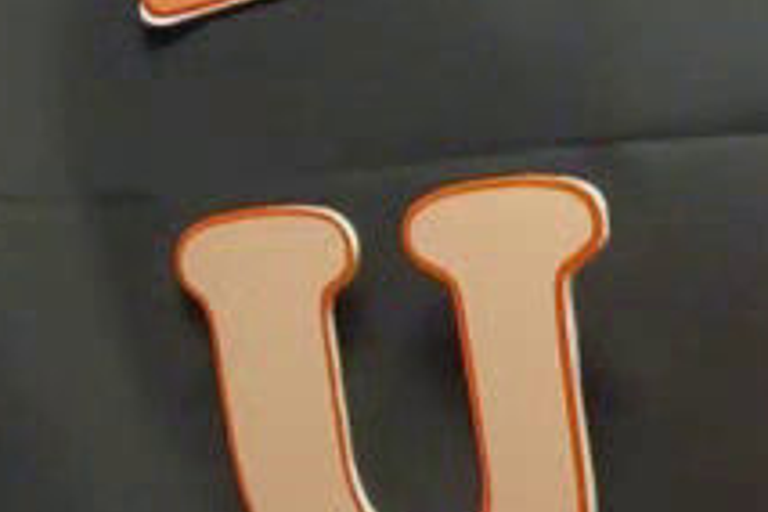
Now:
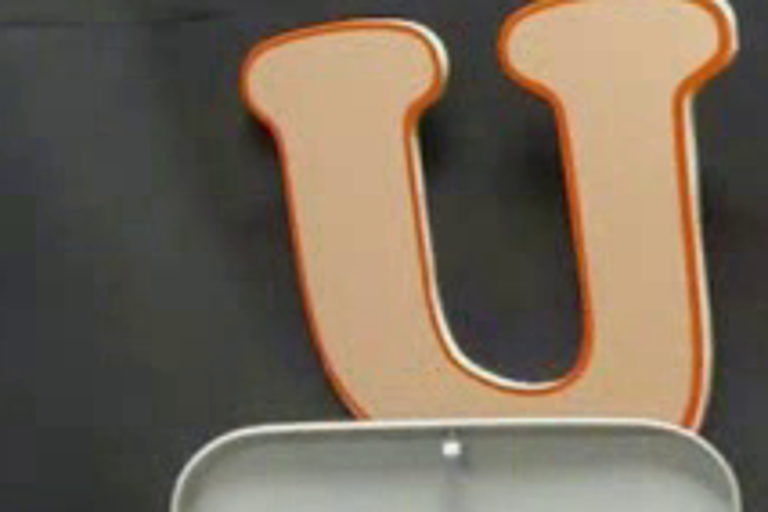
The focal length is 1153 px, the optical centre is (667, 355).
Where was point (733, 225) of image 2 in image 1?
[612, 394]
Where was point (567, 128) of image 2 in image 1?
[463, 307]
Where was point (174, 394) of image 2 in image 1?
out of view
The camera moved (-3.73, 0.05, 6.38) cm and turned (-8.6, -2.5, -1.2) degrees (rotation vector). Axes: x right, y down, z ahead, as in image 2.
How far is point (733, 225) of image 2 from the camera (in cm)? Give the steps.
In image 1: (612, 394)
Lens distortion: too large to triangulate
Depth ≈ 62.6 cm
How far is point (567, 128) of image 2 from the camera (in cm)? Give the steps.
In image 1: (463, 307)
Lens distortion: too large to triangulate
Depth ≈ 62.1 cm
